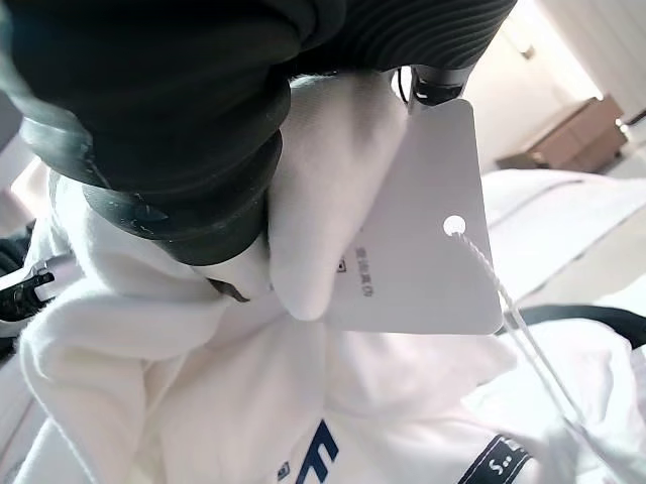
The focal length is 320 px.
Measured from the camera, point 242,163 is 0.064 m away.
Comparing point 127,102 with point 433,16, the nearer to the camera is point 127,102.
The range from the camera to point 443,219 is 0.107 m.
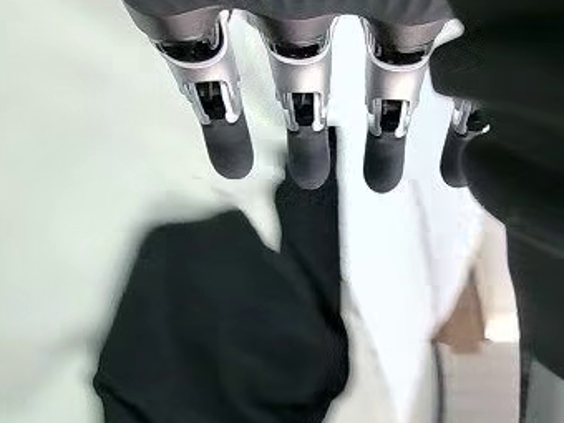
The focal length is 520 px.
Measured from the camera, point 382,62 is 0.141 m away.
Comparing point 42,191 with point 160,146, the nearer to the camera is point 42,191.
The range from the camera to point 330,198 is 0.649 m.
